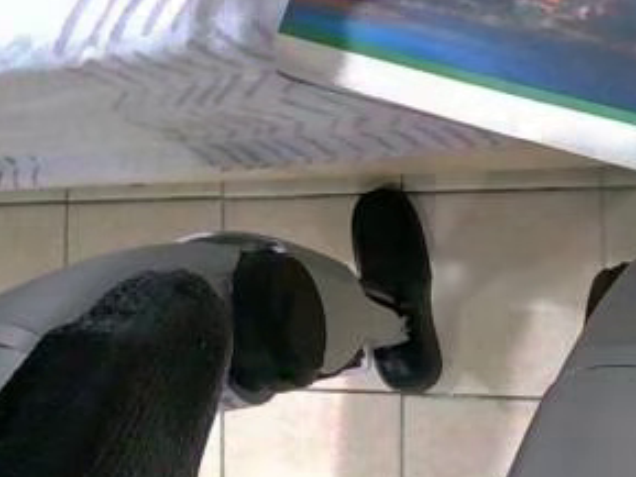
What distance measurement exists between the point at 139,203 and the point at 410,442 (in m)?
0.363

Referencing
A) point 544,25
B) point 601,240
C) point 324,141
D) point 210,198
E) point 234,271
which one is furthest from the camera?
point 210,198

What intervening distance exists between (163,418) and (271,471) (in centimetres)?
82.0

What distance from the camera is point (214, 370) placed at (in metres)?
0.104

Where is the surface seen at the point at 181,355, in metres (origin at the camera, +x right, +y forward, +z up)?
(-0.013, 0.090, -0.012)

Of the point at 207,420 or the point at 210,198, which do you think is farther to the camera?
the point at 210,198

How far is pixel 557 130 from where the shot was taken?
346mm

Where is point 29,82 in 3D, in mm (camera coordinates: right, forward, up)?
(-147, 483, 80)

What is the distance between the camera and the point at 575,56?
34.0 cm

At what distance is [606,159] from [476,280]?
45.0 cm

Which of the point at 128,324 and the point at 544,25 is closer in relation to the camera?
the point at 128,324

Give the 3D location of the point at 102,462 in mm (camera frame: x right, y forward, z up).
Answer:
(-16, 70, -17)

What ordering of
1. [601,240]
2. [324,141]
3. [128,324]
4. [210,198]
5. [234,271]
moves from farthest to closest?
[210,198]
[601,240]
[324,141]
[234,271]
[128,324]

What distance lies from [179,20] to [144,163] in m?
0.208

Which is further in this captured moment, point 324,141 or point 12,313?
point 324,141

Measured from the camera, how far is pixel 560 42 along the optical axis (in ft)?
1.125

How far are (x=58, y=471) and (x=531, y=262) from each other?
0.723 meters

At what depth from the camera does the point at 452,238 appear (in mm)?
790

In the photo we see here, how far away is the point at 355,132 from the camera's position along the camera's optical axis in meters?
0.514

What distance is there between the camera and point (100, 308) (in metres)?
0.092

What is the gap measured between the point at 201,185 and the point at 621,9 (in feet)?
2.000

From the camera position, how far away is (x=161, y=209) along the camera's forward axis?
916 millimetres

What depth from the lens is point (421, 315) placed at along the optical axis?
2.562 ft
